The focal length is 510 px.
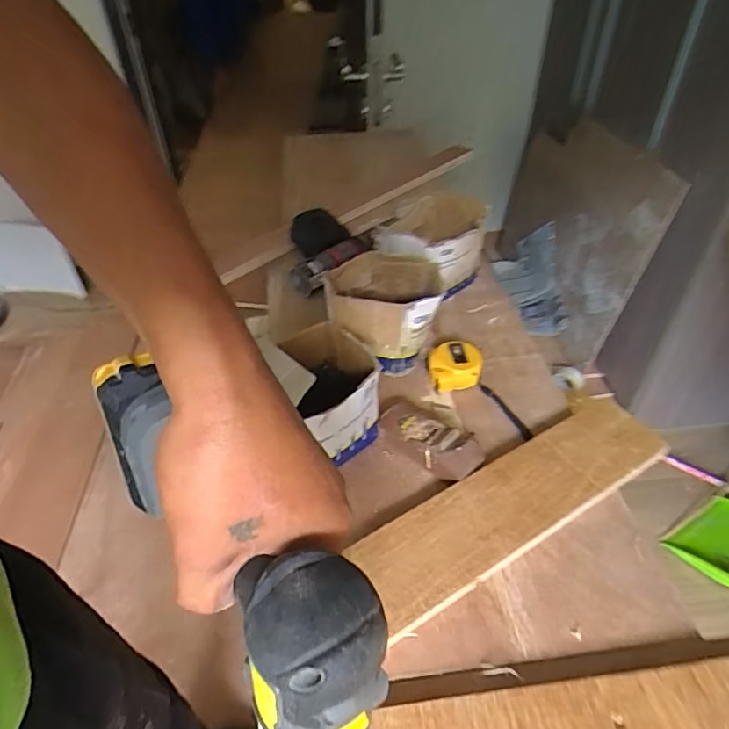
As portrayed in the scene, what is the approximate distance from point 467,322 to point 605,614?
394 millimetres

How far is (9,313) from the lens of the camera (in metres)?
2.081

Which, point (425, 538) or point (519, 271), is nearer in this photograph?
point (425, 538)

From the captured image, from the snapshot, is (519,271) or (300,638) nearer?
(300,638)

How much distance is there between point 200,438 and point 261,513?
40mm

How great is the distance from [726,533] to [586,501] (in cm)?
117.3

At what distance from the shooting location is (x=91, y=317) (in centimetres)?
214.2

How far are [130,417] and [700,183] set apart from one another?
1373mm

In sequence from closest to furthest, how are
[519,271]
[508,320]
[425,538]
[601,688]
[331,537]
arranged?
[331,537]
[601,688]
[425,538]
[508,320]
[519,271]

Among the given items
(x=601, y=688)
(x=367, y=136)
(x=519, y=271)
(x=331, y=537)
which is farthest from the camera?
(x=519, y=271)

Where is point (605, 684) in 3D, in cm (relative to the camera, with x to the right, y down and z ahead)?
(16.8, 22.4, 35.7)

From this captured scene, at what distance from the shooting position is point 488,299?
72.7 centimetres

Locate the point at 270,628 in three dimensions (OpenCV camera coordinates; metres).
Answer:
(-0.034, 0.095, 0.184)

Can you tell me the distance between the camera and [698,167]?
1.191 m

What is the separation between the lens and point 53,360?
2.057 meters

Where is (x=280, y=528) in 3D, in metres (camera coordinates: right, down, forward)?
(-0.035, 0.069, 0.216)

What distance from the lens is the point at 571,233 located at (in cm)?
164.0

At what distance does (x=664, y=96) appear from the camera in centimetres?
131.7

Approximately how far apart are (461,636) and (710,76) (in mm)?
1414

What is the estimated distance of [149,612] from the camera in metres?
1.249

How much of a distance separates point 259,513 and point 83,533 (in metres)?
1.428

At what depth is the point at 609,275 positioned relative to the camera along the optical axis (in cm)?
148.5

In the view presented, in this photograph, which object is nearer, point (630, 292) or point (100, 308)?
point (630, 292)
